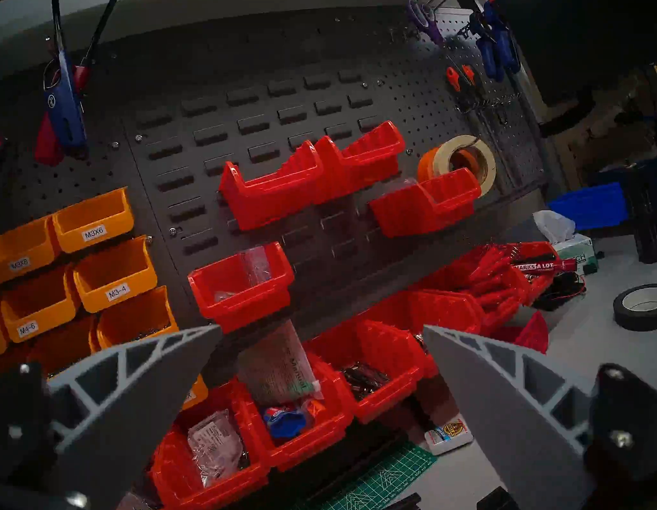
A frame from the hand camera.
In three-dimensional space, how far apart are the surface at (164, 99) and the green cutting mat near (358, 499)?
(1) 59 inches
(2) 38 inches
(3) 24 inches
3
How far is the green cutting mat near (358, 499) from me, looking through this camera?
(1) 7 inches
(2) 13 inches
2
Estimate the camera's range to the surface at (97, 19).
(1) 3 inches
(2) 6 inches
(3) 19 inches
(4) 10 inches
3
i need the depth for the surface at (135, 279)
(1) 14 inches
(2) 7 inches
1
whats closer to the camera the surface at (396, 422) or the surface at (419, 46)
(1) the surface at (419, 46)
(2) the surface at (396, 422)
2
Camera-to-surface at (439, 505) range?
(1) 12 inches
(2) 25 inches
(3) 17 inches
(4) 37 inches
1
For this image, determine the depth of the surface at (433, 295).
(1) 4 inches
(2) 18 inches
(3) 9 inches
2
